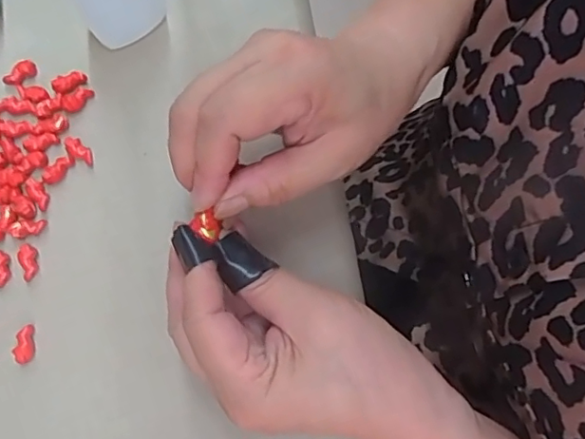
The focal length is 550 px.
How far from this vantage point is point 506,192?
0.248 meters

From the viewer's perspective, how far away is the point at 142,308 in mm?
263

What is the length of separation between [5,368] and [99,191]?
9.9 centimetres

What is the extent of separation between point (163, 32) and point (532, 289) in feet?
0.762

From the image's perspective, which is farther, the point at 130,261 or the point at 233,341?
the point at 130,261

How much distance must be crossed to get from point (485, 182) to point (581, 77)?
0.055 meters

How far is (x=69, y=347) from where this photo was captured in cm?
25.5

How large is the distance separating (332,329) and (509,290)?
0.080 m

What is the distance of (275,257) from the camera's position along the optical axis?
11.20 inches

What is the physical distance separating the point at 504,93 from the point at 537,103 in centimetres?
1.5

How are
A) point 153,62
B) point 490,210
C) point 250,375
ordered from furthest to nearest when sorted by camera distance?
point 153,62 → point 490,210 → point 250,375

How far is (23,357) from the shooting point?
0.252m

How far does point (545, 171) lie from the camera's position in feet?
0.771

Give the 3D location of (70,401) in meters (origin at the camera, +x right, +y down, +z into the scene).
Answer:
(-0.105, 0.086, 0.247)

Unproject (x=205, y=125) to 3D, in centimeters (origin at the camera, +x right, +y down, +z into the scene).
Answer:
(-3.3, -3.4, 20.9)

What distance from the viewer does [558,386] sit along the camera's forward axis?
0.741ft

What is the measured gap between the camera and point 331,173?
24.0 centimetres

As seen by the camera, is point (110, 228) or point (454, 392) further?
point (110, 228)

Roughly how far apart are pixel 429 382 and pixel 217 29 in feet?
0.738

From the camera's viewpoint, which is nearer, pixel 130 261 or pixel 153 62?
pixel 130 261

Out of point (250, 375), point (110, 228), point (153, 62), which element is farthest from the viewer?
point (153, 62)

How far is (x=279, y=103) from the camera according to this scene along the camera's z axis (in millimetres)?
210

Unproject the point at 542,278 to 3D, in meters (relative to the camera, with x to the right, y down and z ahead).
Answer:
(0.096, 0.024, 0.222)
